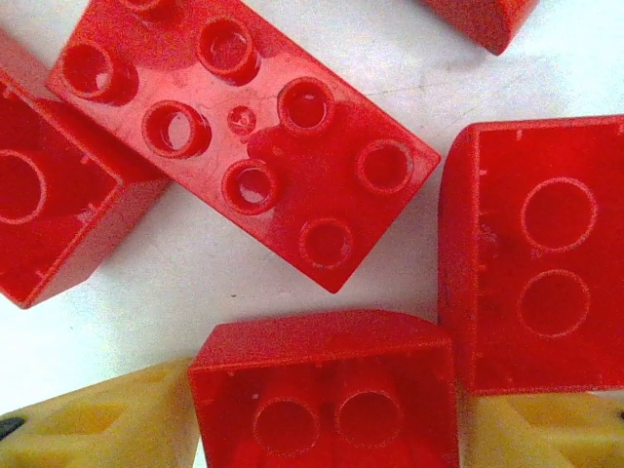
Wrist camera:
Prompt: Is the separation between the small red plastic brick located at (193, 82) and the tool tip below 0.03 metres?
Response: no

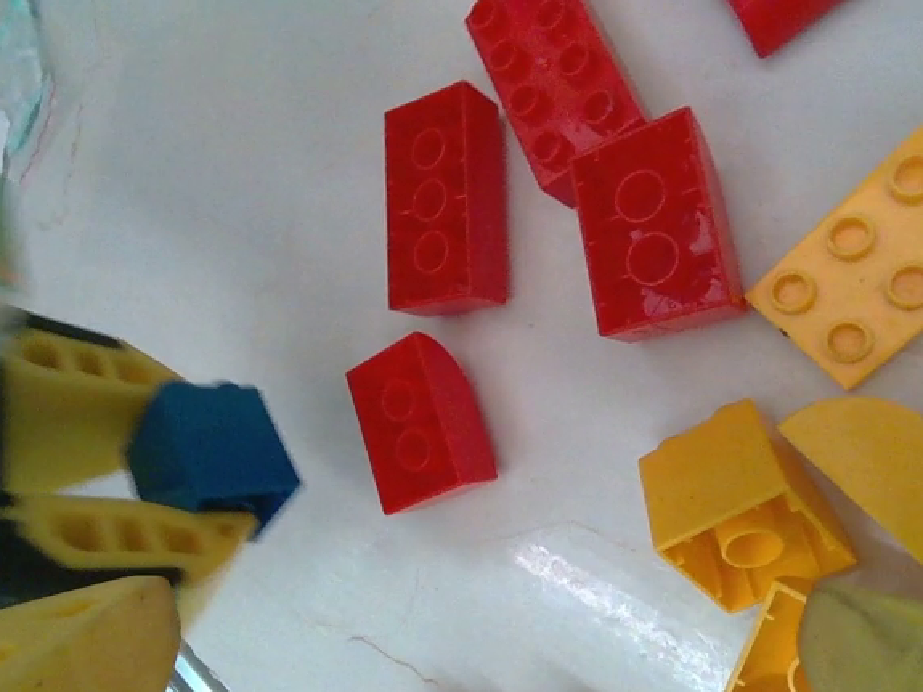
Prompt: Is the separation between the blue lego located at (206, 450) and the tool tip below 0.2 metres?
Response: yes

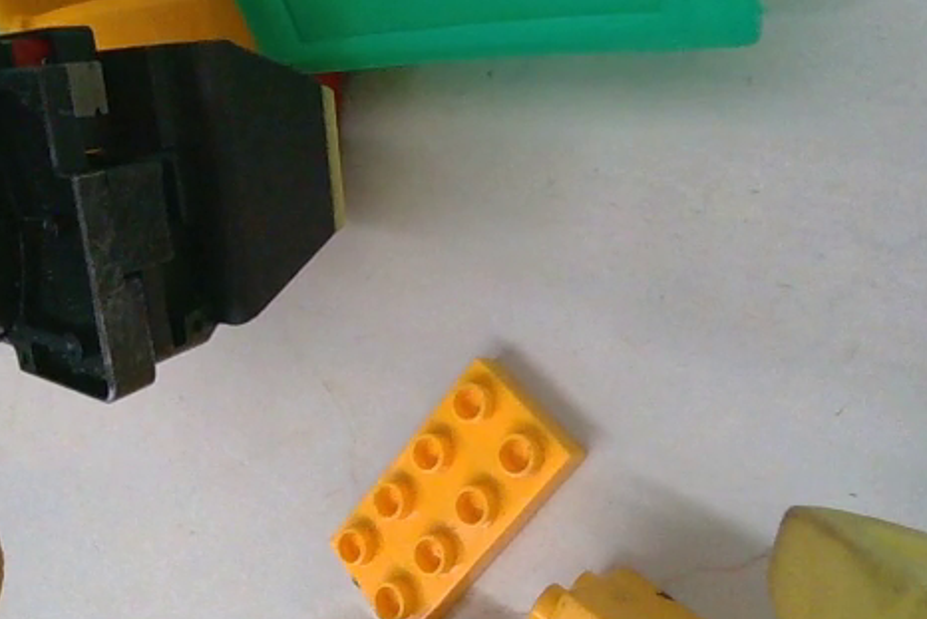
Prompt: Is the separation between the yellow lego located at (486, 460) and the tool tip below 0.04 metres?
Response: no

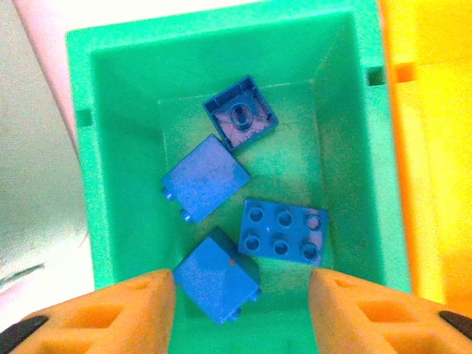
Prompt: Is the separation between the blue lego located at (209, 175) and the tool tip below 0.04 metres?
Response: no

